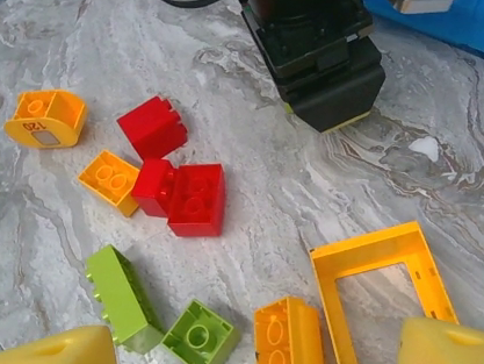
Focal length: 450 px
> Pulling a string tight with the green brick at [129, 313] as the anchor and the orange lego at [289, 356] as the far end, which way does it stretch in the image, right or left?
right
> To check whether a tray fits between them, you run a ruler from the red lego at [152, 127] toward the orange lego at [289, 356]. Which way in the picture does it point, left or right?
right
